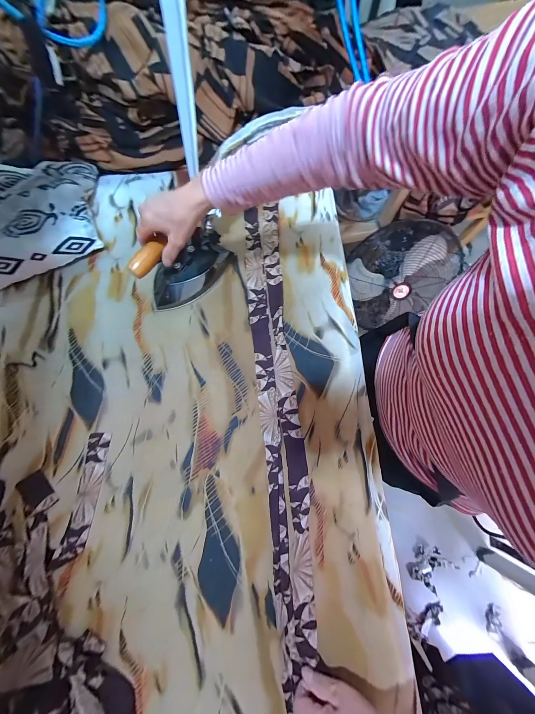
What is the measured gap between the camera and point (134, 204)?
58.7cm

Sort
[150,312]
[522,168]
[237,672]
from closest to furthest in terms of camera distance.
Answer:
[522,168], [237,672], [150,312]

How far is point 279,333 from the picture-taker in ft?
1.512

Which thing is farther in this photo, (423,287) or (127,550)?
(423,287)

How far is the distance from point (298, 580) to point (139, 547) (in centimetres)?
25.7

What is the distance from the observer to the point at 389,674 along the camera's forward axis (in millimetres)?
349

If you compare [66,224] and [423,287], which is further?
[423,287]

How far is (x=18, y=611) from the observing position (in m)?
0.372

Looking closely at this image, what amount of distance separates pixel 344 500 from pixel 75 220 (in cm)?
77.3

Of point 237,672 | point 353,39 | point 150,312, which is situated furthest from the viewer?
point 353,39

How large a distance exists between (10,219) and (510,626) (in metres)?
2.129

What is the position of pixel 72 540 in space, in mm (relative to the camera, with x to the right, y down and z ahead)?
(-319, 299, 399)

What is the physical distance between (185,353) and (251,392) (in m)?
0.153

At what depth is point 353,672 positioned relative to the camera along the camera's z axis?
345 millimetres

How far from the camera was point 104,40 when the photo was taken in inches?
21.01

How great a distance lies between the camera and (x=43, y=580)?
37.6 centimetres

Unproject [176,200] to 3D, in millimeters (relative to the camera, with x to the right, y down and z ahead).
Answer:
(-132, -227, 353)

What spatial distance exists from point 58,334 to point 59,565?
409 mm

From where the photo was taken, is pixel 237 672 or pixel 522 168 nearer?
pixel 522 168

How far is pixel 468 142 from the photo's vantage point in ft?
0.614

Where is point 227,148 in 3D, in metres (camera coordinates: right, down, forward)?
(-0.065, -0.338, 0.395)

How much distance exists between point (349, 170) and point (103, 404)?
542mm

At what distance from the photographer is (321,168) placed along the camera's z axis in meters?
0.302
